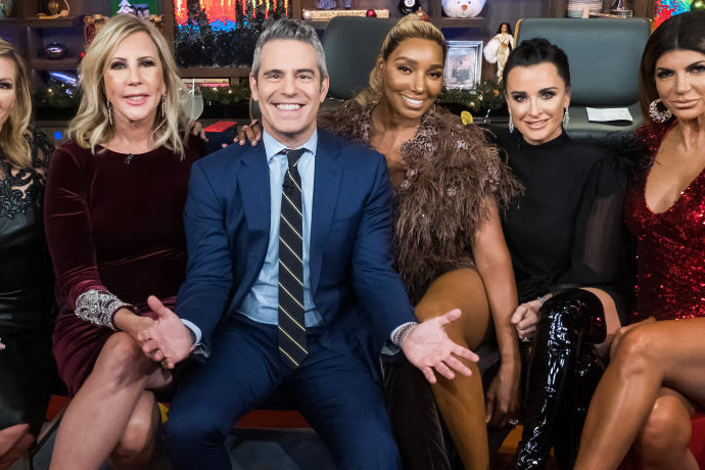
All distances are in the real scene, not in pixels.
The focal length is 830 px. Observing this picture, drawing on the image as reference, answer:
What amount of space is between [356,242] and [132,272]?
0.58 meters

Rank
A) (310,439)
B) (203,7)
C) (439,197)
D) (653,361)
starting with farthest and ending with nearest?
(203,7) > (310,439) > (439,197) > (653,361)

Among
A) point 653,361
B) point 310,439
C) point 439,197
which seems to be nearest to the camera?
point 653,361

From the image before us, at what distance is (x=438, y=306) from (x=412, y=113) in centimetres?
61

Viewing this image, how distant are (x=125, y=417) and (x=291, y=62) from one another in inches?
35.2

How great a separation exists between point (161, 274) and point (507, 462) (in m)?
1.17

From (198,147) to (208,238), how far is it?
42 cm

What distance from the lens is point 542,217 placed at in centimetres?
214

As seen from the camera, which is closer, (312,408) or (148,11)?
(312,408)

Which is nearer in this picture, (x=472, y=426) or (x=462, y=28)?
(x=472, y=426)

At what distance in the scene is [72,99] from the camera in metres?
4.80

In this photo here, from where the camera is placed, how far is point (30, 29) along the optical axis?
585 cm

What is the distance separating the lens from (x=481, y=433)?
189 centimetres

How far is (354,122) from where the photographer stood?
239 cm

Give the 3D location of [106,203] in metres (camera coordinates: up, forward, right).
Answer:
(0.08, 2.05, -0.61)

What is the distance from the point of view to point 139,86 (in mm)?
2091

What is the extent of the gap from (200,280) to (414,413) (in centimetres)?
58

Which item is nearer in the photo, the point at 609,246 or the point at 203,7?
the point at 609,246

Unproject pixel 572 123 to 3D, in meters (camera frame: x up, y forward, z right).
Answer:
(0.55, 4.18, 1.09)

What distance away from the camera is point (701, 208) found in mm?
1965

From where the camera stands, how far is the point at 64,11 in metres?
5.91

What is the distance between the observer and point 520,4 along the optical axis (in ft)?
19.3

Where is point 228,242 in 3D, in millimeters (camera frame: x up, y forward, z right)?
(-19, 1976, -298)
